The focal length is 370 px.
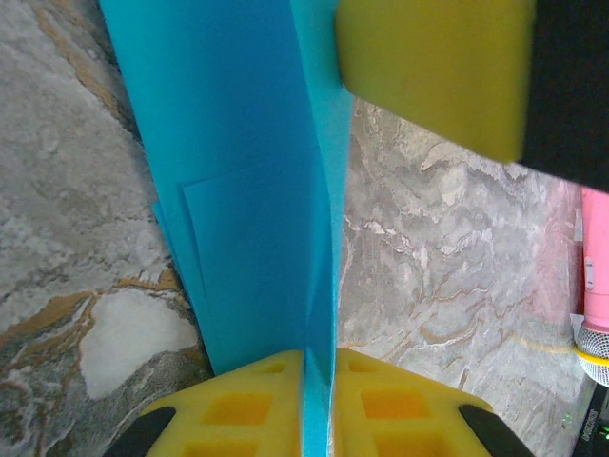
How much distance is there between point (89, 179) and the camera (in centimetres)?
6.4

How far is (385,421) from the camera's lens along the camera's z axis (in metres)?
0.059

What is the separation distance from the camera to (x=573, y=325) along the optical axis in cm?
31.7

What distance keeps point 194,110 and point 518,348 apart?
0.756 feet

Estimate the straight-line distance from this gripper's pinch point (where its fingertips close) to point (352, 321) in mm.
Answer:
25

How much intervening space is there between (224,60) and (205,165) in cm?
2.1

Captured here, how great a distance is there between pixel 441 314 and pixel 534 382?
15.1cm

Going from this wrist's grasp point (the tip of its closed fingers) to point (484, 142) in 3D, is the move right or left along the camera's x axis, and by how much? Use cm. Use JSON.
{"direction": "right", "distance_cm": 2.1}

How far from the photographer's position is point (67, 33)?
0.061 meters

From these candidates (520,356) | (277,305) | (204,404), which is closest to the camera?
(204,404)

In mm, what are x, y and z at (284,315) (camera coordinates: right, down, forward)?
(-6, 21, 89)

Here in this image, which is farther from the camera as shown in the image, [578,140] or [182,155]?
[182,155]

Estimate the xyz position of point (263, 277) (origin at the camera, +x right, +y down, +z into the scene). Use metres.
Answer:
(-0.010, 0.011, 0.085)

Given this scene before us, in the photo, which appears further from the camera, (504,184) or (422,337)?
(504,184)

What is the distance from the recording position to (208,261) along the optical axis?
78 millimetres

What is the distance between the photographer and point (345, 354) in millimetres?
84

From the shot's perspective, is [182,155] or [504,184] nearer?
[182,155]

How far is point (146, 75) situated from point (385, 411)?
77mm

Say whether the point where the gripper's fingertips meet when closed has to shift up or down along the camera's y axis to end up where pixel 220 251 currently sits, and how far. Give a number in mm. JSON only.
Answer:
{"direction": "up", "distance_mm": 30}

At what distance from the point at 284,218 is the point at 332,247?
16 millimetres

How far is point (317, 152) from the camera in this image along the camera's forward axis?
8.8cm

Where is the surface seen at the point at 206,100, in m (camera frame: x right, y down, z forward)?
(-0.020, -0.025, 0.073)

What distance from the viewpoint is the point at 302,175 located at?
0.087 metres

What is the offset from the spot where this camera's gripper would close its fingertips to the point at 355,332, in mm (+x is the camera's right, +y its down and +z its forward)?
(13, -3, 23)

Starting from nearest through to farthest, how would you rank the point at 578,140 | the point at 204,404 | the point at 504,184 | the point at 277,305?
the point at 578,140
the point at 204,404
the point at 277,305
the point at 504,184

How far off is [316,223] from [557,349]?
0.937ft

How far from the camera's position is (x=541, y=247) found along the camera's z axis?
246 millimetres
